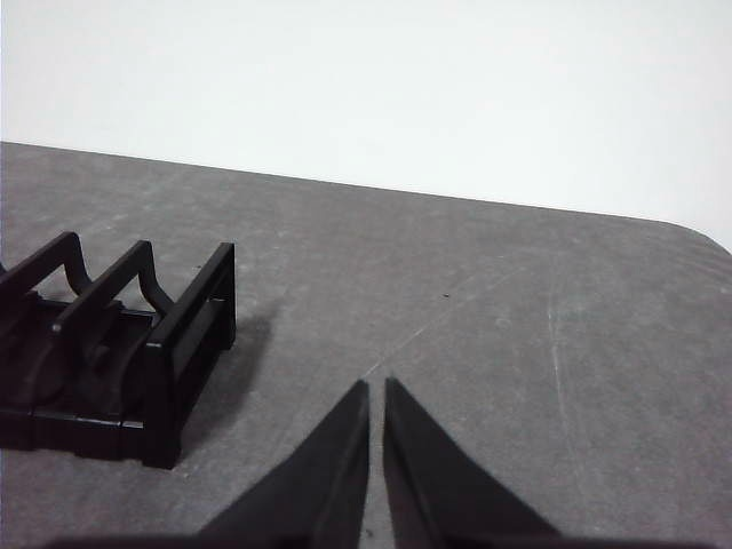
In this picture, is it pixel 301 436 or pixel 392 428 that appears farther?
pixel 301 436

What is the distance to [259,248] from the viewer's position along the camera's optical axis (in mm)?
515

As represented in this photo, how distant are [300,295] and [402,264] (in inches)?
4.88

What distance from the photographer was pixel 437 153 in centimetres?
70.3

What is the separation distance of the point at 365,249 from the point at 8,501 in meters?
0.365

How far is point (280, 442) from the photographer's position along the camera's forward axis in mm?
296

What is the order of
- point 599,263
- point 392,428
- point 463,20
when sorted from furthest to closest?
point 463,20
point 599,263
point 392,428

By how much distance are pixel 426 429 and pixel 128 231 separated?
19.49 inches

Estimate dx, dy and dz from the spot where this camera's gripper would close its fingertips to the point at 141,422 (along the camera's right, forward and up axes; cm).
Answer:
(-12.3, 14.6, -4.8)

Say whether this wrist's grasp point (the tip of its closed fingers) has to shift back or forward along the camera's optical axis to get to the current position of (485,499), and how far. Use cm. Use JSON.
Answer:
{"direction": "back", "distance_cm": 5.1}

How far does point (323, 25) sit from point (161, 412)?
53.9 centimetres

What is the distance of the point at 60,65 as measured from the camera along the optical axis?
676 mm

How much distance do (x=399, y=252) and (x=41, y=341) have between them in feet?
1.087

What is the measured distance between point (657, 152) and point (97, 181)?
71.4 centimetres

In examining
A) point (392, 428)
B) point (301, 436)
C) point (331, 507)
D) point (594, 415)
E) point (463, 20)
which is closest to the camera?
point (331, 507)

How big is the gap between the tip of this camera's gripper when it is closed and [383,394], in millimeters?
225

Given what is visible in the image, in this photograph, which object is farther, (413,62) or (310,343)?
(413,62)

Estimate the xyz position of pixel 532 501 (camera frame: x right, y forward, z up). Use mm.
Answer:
(84, 278, -123)

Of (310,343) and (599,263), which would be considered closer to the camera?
(310,343)

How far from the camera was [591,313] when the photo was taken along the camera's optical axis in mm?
473

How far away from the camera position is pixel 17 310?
319mm

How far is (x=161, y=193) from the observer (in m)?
0.615

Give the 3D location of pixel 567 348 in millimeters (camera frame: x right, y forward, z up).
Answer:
(155, 416, -61)

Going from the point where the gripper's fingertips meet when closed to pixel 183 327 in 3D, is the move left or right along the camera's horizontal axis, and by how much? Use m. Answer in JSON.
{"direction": "left", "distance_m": 0.099}

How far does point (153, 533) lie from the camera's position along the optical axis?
0.785 feet

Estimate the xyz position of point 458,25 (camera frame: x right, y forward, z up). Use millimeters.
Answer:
(101, 634, 303)

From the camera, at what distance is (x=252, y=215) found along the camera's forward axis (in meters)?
0.586
